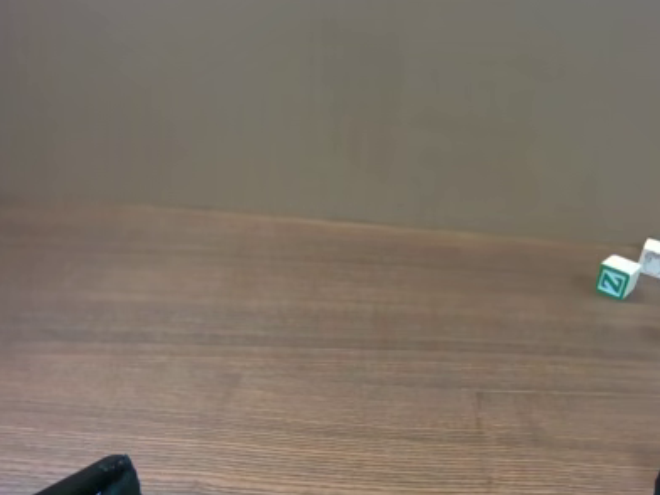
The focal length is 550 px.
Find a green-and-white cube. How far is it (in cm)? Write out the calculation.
Location: (618, 271)
Edge pixels: (611, 296), (624, 258)
Apparent span = sqrt((624 - 611)^2 + (296 - 258)^2) = 40 px
True span: about 3.8 cm
Depth = focal length * true span / apparent span = 550 * 3.8 / 40 = 52.2 cm
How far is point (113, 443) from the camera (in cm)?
30.9
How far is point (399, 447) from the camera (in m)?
0.330
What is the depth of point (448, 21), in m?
0.516
